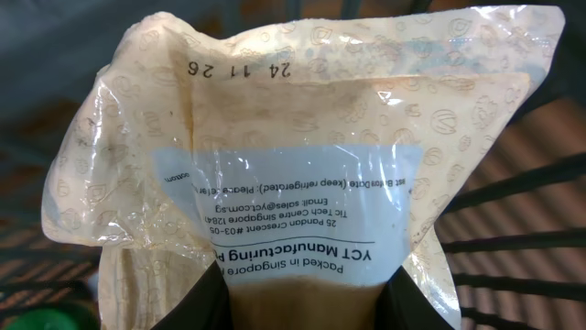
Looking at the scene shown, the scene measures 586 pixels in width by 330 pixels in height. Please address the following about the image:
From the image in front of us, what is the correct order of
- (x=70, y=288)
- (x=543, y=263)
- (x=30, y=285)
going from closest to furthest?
(x=543, y=263), (x=30, y=285), (x=70, y=288)

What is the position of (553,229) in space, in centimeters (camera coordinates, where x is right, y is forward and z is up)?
(13.9, 15.8, -3.4)

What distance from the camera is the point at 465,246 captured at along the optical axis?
0.23 m

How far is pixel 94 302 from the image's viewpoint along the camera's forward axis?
0.24m

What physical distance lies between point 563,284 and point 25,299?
1.218 feet

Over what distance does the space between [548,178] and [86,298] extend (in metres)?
0.33

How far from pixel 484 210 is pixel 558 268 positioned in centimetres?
4.7

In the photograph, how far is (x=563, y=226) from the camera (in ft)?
0.50

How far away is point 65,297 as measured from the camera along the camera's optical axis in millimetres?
241

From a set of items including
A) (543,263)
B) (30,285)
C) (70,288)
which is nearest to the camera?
(543,263)

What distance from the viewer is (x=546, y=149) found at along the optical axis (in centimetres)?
14.1

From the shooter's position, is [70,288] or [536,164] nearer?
[536,164]

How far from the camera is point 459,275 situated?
25.7 centimetres

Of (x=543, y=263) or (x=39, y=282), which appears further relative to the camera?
(x=39, y=282)

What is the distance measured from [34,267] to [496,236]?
1.072 ft

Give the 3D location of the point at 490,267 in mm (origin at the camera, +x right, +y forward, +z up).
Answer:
(145, 217, -75)

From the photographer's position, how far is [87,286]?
0.25 meters

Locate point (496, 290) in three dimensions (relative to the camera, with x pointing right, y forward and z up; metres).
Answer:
(0.152, 0.221, -0.093)

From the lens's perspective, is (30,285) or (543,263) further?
(30,285)

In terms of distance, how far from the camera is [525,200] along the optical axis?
0.16 m

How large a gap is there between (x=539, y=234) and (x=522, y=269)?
0.04 metres

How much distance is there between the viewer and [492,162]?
0.17 meters
